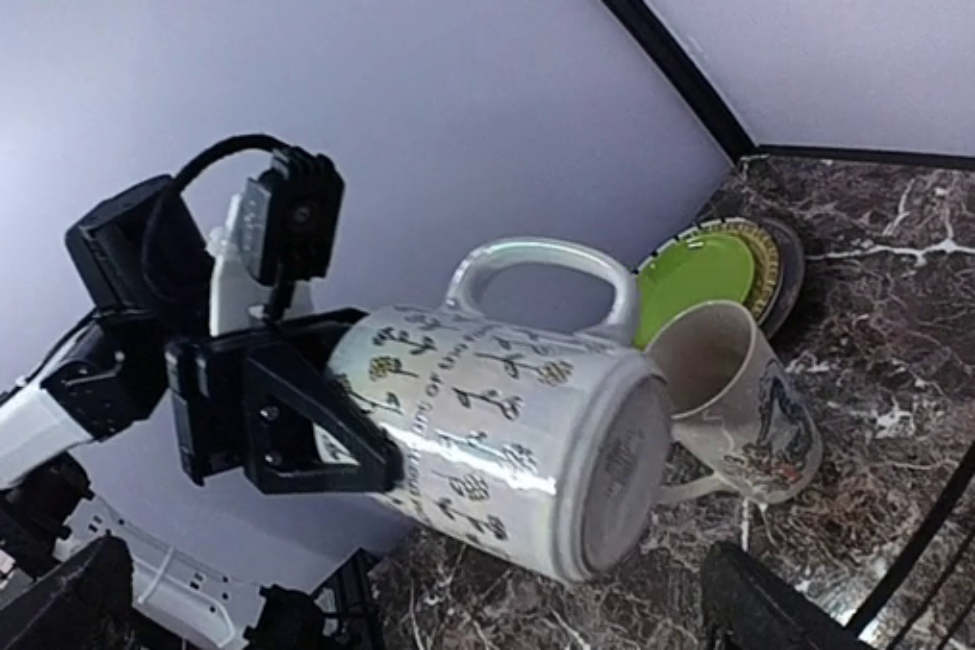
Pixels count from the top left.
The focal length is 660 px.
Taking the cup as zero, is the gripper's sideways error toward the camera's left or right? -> left
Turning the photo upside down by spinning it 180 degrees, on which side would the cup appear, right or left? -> left
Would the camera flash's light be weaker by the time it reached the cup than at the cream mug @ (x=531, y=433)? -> yes
